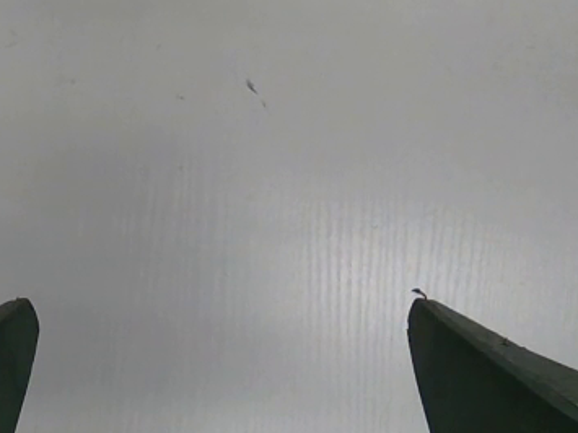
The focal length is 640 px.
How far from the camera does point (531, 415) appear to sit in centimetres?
9.4

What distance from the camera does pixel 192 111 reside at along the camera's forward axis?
0.984 feet

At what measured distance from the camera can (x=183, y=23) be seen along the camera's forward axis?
30.1 centimetres

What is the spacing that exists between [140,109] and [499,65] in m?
0.172

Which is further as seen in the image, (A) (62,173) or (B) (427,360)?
(A) (62,173)

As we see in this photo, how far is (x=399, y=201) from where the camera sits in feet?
1.015

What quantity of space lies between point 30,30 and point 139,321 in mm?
147

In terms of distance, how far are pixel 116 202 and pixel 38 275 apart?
0.050 m

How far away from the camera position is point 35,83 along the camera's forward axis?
0.957ft

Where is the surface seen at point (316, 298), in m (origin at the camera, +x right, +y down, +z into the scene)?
(0.011, 0.039, 0.302)

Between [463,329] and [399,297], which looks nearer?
[463,329]

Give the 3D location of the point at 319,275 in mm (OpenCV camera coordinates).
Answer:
(12, 28, 303)

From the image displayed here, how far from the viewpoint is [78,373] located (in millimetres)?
288

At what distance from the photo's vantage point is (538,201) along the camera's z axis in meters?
0.317

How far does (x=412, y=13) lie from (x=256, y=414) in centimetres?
20.3

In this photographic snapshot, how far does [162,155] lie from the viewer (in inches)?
11.70

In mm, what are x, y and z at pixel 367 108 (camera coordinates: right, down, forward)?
(35, -51, 310)

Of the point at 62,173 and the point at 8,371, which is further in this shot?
the point at 62,173

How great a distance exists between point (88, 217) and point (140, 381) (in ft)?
0.265

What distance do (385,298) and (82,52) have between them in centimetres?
18.3

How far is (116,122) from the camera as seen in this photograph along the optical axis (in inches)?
11.63

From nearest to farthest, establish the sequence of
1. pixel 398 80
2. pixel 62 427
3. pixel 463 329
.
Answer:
pixel 463 329, pixel 62 427, pixel 398 80

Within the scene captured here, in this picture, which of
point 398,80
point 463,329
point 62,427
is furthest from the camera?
point 398,80
